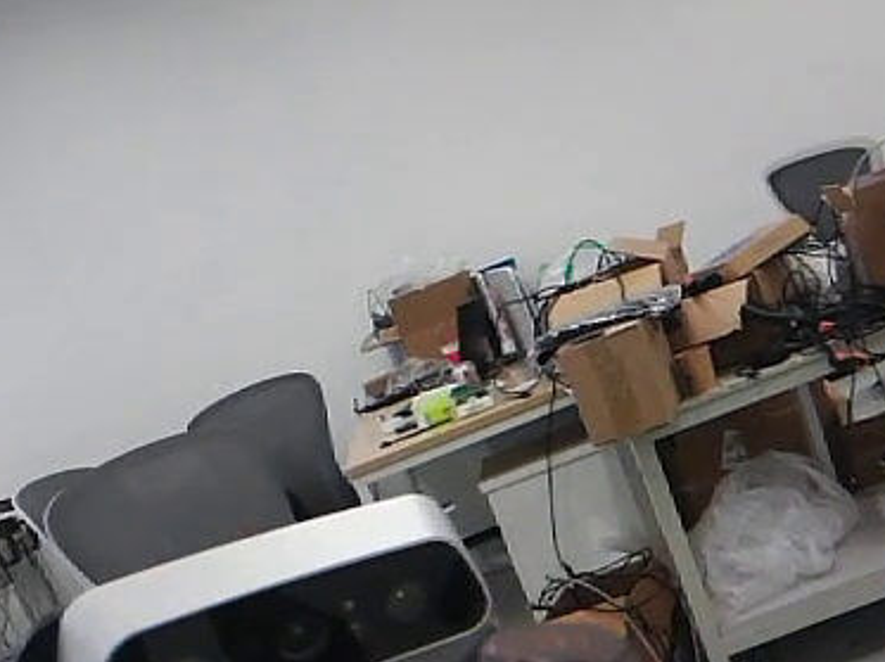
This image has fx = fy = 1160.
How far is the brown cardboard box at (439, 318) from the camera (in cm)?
344.1
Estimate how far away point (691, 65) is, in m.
3.575
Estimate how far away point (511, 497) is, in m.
2.770
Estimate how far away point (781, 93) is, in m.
3.618
